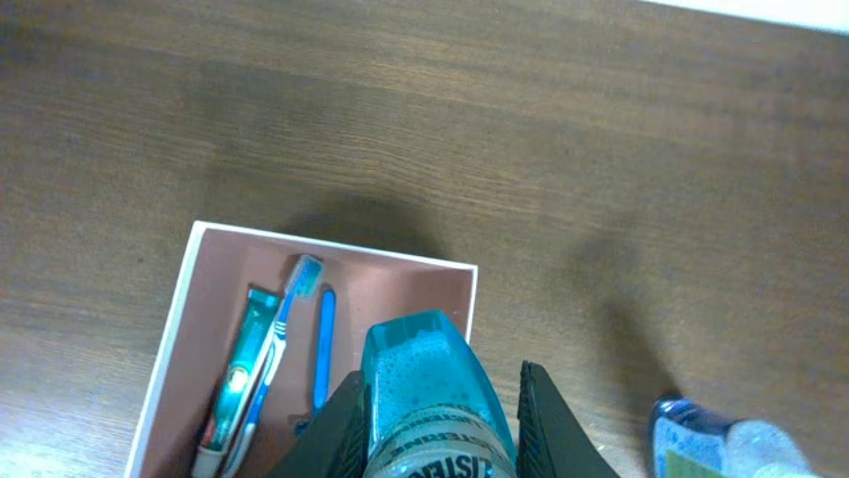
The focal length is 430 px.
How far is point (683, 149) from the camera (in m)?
0.397
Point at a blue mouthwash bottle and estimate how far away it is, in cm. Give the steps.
Location: (709, 445)
Opposite edges: (649, 436), (789, 436)
Apparent span = 789 − 649 = 140 px
Real span ≈ 9.7 cm
Distance = focal length × real span ÷ apparent span = 430 × 9.7 ÷ 140 = 29.8 cm
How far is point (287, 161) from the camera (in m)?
0.393
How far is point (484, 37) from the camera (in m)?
0.420
